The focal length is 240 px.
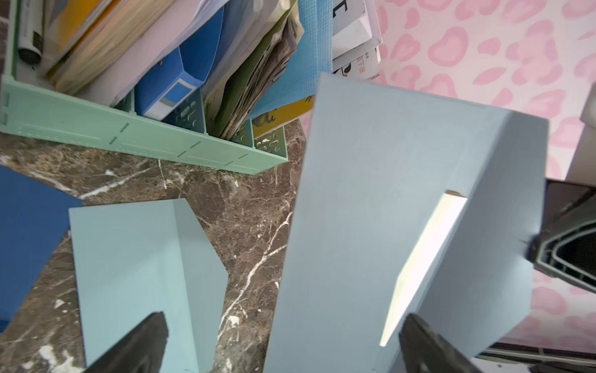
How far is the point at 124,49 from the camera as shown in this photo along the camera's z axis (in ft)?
0.651

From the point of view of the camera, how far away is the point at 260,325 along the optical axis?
1.316 feet

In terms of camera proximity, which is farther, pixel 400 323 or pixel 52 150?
pixel 52 150

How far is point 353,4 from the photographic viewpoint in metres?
0.270

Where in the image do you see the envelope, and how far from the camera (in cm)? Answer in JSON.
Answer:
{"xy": [367, 214], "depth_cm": 13.8}

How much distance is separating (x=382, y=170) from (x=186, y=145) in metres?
0.251

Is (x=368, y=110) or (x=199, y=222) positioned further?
(x=199, y=222)

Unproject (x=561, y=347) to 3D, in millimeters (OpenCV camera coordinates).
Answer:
(648, 372, 625)

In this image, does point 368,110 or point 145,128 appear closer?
point 368,110

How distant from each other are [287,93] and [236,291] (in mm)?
292

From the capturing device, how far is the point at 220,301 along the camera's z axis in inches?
13.71

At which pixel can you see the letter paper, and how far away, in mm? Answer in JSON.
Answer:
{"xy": [419, 262], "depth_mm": 154}

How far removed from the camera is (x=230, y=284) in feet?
1.219

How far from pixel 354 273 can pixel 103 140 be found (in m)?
0.284

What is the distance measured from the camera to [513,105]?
1.743 ft

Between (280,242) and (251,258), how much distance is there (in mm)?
87

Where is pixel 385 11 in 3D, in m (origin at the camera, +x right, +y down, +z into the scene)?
(0.199, -0.380, 0.576)

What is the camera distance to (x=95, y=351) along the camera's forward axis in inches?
8.91

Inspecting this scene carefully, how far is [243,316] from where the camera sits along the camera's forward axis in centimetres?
37.7
